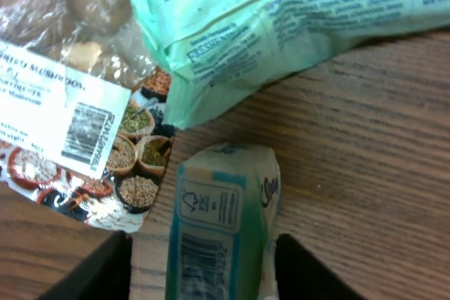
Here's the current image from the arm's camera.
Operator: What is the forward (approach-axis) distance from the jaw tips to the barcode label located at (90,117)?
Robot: about 3.5cm
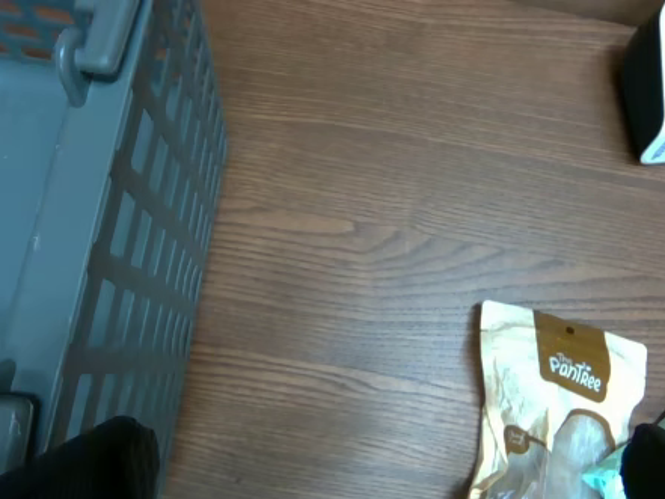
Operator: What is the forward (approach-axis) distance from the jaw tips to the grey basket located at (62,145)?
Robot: about 9.0cm
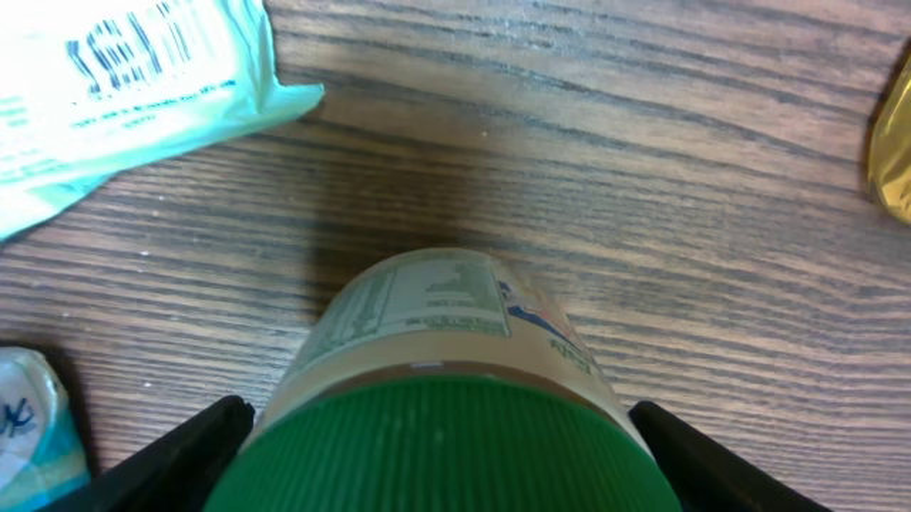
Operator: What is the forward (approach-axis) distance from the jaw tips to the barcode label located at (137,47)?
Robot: about 1.7cm
